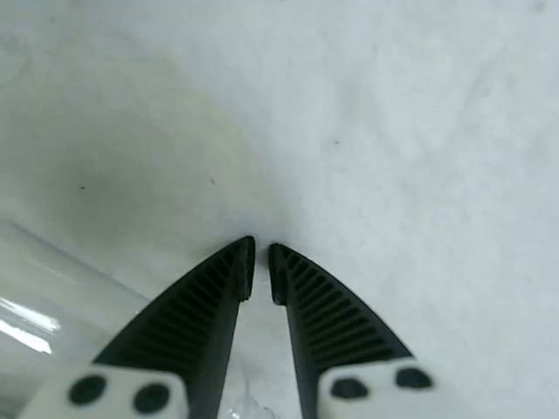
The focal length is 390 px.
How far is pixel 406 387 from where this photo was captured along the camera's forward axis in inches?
3.04

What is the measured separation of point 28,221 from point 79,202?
0.78 inches

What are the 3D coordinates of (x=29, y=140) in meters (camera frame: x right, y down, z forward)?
(-0.085, -0.023, 0.129)

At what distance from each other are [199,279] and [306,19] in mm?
80

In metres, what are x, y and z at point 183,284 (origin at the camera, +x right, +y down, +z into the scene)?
(-0.029, 0.020, 0.107)

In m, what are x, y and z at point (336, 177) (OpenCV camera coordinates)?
(0.016, -0.011, 0.136)

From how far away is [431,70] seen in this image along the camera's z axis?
12.1 centimetres

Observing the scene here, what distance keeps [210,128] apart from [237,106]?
11 mm

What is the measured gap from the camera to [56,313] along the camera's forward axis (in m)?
0.15

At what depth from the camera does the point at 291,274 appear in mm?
118

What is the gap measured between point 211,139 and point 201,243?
0.132ft

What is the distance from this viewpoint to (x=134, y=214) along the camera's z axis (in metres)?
0.14

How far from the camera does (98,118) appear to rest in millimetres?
126

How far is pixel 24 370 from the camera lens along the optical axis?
16.6 cm

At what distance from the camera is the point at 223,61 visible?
119 millimetres

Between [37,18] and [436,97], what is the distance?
12.1cm

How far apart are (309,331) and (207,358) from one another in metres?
0.03

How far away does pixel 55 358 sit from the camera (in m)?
0.16
